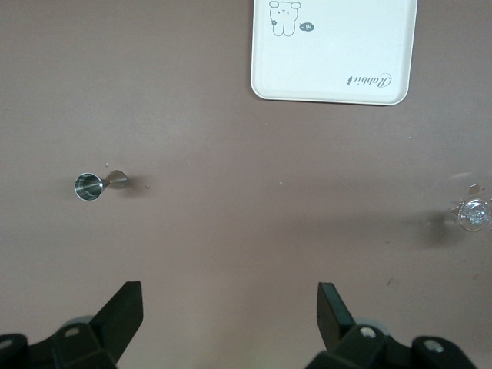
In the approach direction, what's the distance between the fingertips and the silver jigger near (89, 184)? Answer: Around 34.7cm forward.
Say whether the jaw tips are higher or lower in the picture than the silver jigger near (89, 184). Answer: In the picture, the jaw tips appear lower than the silver jigger near (89, 184).
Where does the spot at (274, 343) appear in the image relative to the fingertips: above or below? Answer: The spot at (274, 343) appears below the fingertips in the image.
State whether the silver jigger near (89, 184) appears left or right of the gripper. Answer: Left, no doubt.
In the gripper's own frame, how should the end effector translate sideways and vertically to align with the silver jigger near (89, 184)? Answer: You'd move 26.2cm left and 3.7cm up.
